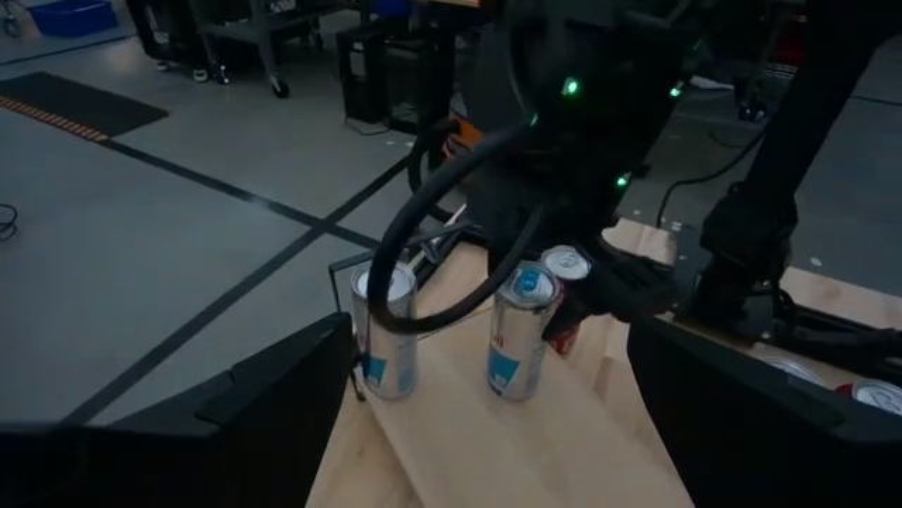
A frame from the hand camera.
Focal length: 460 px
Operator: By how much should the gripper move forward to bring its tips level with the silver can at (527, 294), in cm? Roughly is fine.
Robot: Something like 24 centimeters.
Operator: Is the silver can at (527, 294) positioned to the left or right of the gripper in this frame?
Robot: Confirmed: right.
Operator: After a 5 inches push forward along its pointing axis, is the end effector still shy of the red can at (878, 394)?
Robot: Yes
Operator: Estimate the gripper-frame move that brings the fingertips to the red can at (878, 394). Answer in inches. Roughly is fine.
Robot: The TCP reaches the red can at (878, 394) after a tool-frame translation of 13 inches to the right, 7 inches down and 8 inches forward.
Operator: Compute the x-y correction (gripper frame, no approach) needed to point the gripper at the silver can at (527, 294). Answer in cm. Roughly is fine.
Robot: It's 5 centimeters to the right and 10 centimeters down in the gripper's frame.
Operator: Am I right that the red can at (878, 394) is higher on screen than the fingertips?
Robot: No.
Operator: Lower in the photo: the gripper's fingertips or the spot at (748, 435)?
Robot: In the photo, the spot at (748, 435) appears lower than the gripper's fingertips.
